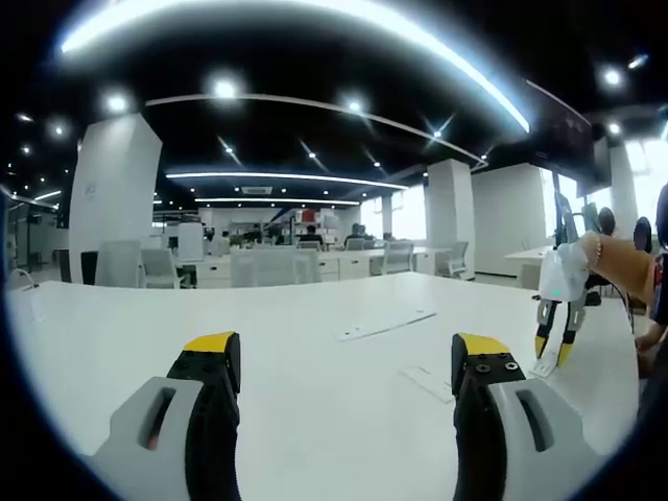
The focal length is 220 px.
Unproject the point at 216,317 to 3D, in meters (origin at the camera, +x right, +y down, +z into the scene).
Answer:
(-0.423, 0.223, 0.622)

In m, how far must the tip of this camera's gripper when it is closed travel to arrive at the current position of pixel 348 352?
0.352

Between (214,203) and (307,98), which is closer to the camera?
(307,98)

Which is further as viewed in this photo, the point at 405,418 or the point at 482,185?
the point at 482,185

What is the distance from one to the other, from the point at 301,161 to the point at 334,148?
0.935 m

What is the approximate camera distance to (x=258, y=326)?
1.915 ft

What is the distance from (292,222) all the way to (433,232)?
331.8 centimetres

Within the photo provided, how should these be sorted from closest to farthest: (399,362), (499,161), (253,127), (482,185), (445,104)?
1. (399,362)
2. (445,104)
3. (253,127)
4. (499,161)
5. (482,185)

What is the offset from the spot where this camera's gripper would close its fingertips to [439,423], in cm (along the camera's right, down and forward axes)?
(12.2, 16.4, 6.8)

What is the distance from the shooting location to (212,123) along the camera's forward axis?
2.987 m

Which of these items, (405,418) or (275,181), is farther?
(275,181)

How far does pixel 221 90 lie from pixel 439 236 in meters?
4.896

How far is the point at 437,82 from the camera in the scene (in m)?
2.220

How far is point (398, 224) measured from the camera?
20.011ft

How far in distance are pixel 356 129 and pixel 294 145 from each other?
4.368 feet

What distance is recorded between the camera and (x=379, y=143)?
414.6 centimetres

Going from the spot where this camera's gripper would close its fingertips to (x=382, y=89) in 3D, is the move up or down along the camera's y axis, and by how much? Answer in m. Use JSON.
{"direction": "up", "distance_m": 2.378}

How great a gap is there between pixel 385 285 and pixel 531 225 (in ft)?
15.299

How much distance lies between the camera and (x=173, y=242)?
339.6 centimetres

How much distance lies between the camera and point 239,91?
91.18 inches

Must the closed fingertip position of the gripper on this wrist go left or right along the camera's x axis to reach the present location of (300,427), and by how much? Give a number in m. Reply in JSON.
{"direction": "left", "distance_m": 0.052}

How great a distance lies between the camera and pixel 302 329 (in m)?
0.577

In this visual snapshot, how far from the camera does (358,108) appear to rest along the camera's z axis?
2993 millimetres

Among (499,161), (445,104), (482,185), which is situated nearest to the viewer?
(445,104)

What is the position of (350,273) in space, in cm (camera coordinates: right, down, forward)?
(7.7, 29.6, 279.8)

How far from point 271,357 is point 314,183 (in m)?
5.722

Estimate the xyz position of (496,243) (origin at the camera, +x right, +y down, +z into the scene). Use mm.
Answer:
(3678, -167, 4433)
